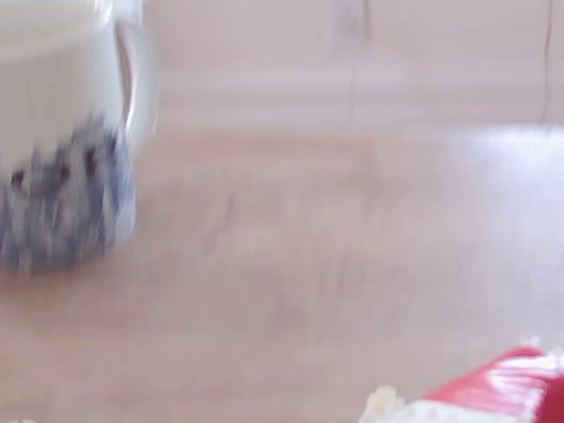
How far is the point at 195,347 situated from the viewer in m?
0.43

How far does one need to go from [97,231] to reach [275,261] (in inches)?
3.14

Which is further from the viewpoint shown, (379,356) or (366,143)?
(366,143)

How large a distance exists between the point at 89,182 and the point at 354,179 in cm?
13.2

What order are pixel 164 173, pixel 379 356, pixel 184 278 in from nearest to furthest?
1. pixel 379 356
2. pixel 184 278
3. pixel 164 173

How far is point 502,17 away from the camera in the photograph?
2210 millimetres

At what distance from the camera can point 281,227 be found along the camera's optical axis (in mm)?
508

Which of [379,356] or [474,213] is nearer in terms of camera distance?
[379,356]

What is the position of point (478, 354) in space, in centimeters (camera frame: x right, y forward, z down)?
(7.1, 41.5, 5.3)

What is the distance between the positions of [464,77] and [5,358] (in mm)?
1947

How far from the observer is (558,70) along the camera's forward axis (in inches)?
88.01

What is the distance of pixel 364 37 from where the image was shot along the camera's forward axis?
229.2 cm

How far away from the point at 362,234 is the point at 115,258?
10.9cm

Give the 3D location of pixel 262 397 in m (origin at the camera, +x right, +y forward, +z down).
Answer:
(-0.008, 0.399, 0.065)

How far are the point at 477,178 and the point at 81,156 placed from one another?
0.19 metres

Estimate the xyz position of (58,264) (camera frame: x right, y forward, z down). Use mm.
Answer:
(-98, 488, 24)

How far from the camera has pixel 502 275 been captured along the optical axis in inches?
18.09

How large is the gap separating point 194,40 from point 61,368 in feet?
6.56

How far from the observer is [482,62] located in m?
2.26

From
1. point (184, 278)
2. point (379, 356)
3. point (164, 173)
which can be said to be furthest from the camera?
point (164, 173)

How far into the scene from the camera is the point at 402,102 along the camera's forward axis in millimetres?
2340

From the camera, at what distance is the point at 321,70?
234.8cm
